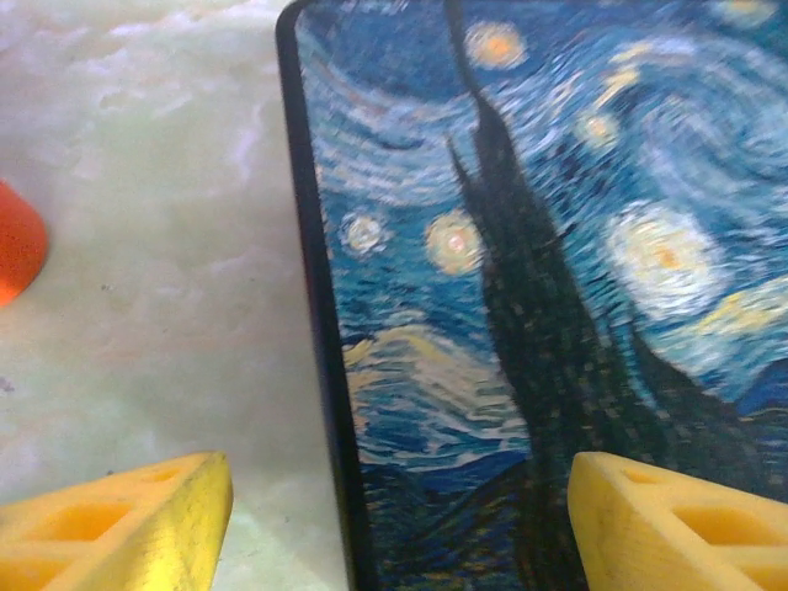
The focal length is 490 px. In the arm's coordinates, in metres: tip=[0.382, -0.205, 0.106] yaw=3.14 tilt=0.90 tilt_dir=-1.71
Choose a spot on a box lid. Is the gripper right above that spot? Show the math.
Box lid: at (554, 246)
Going straight down, the gripper lands at: (398, 447)
Gap right in the picture ~ 0.037 m
Gap up in the picture ~ 0.047 m
Picture right, in the arm's axes = (cos(yaw), sin(yaw)) = (cos(3.14), sin(3.14)) = (-1.000, 0.002)
Picture up, in the arm's axes = (-sin(yaw), cos(yaw)) = (-0.002, -1.000)
Move = gap right * picture right + gap up * picture up = 0.037 * (-1.000, 0.002) + 0.047 * (-0.002, -1.000) = (-0.037, -0.047) m
Goal = tip + move = (0.382, -0.205) + (-0.037, -0.047) = (0.345, -0.252) m
Length of the move = sqrt((-0.037)**2 + (-0.047)**2) = 0.060 m
Lined up (within 0.02 m)? 0.060 >= 0.02, so no
